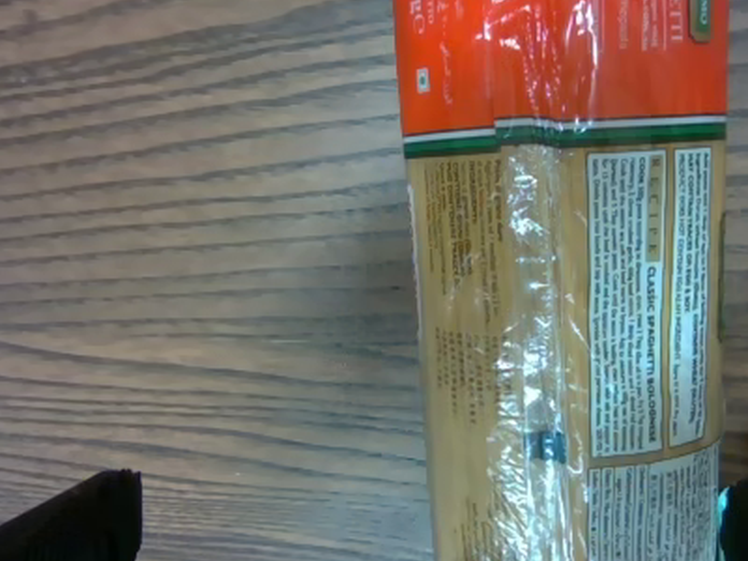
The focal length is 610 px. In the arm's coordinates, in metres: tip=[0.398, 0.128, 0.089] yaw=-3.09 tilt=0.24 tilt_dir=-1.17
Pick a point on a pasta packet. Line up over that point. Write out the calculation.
Pasta packet: at (563, 287)
Going straight down, the gripper lands at: (457, 366)
Offset right in the image: about 0.025 m
Offset up in the image: about 0.024 m
Image right, in the arm's axes = (cos(yaw), sin(yaw)) = (cos(-3.09), sin(-3.09)) = (-0.999, -0.052)
Image up, in the arm's axes = (-sin(yaw), cos(yaw)) = (0.052, -0.999)
Move = offset right * image right + offset up * image up = 0.025 * (-0.999, -0.052) + 0.024 * (0.052, -0.999) = (-0.024, -0.025) m
Target = tip + move = (0.398, 0.128) + (-0.024, -0.025) = (0.374, 0.103) m
Distance to move = sqrt((-0.024)^2 + (-0.025)^2) = 0.035 m
Lined up before moving (within 0.02 m)? 0.035 >= 0.02, so no
